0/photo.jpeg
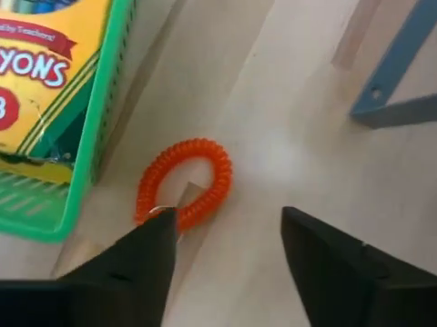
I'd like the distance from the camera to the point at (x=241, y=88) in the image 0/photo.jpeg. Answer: About 164 mm.
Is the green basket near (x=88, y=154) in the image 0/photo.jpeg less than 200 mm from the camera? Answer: Yes.
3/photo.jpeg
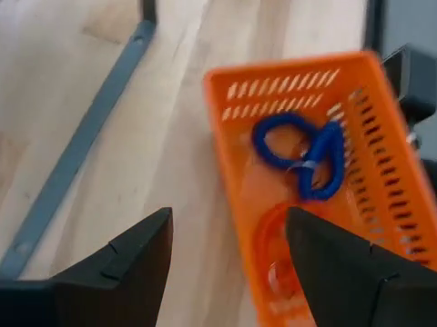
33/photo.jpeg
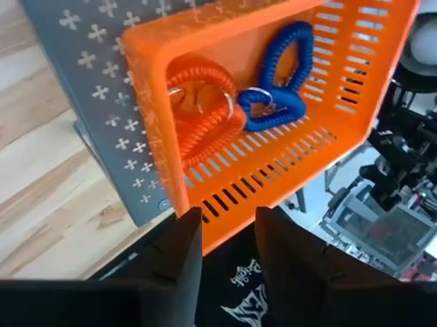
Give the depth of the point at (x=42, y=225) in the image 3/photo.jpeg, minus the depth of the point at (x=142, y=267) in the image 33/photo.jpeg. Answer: 123 mm.
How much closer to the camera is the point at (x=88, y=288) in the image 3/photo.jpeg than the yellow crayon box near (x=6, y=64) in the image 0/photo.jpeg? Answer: 76 mm.
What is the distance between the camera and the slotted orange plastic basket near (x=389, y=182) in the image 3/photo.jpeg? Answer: About 194 mm.
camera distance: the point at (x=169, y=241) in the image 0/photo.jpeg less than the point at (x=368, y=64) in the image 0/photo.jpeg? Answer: Yes.
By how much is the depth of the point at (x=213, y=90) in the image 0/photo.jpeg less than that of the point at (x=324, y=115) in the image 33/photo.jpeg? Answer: 103 mm.
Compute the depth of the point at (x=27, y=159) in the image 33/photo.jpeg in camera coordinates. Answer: About 263 mm.
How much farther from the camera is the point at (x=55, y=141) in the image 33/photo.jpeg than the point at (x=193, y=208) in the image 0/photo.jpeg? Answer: 111 mm.
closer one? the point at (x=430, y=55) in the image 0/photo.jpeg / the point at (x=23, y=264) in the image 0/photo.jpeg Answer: The point at (x=23, y=264) in the image 0/photo.jpeg.
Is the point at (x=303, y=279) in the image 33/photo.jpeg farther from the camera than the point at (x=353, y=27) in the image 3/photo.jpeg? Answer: No.
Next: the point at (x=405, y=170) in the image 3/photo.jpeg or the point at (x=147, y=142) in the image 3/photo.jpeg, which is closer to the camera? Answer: The point at (x=405, y=170) in the image 3/photo.jpeg.
